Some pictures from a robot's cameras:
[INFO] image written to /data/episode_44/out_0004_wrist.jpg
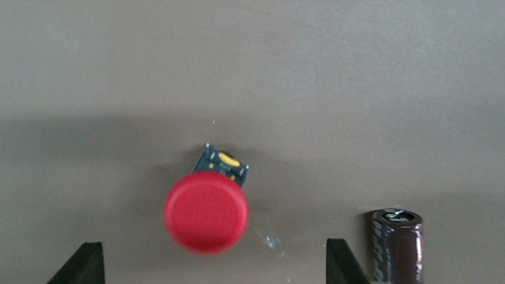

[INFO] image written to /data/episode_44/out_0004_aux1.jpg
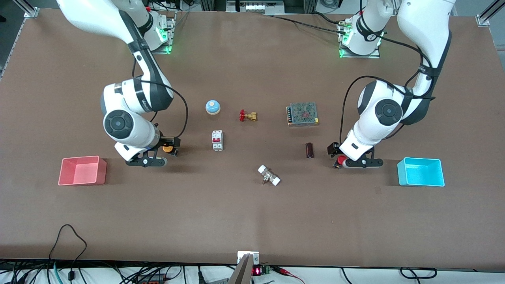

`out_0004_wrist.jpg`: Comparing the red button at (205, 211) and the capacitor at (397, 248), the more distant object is the capacitor.
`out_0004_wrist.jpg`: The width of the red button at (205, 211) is 3.9 centimeters.
